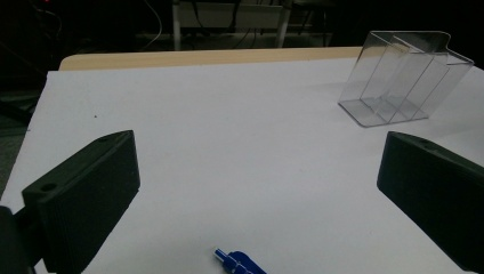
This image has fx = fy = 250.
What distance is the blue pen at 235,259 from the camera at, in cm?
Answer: 17.3 cm
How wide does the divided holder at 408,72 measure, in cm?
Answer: 15.6 cm
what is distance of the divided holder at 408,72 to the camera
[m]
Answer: 0.280 m
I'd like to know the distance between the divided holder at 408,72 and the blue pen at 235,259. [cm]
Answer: 27.3 cm
